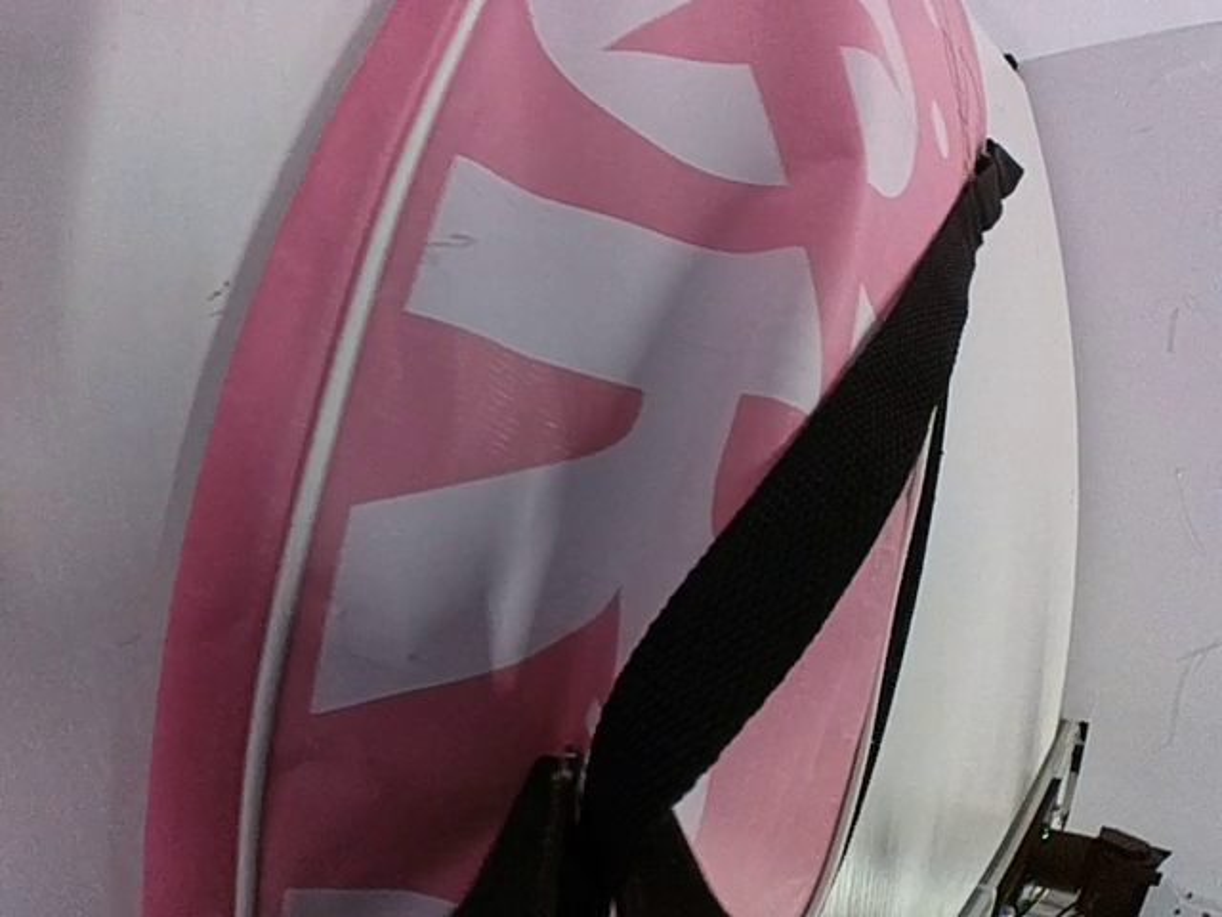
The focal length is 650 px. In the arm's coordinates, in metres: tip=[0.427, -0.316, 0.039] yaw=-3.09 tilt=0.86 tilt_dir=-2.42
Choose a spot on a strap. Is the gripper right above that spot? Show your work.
Strap: at (745, 616)
Going straight down, the gripper lands at: (514, 745)
Gap right in the picture ≈ 0.027 m
Gap up in the picture ≈ 0.025 m
Picture right, in the arm's axes = (cos(yaw), sin(yaw)) = (cos(-3.09), sin(-3.09)) = (-0.999, -0.052)
Picture up, in the arm's axes = (-sin(yaw), cos(yaw)) = (0.052, -0.999)
Move = gap right · picture right + gap up · picture up = 0.027 · (-0.999, -0.052) + 0.025 · (0.052, -0.999) = (-0.026, -0.026) m
Target = tip + move = (0.427, -0.316) + (-0.026, -0.026) = (0.401, -0.342) m
Distance to move = √((-0.026)² + (-0.026)²) = 0.037 m
Lined up (within 0.02 m)? 0.037 ≥ 0.02, so no
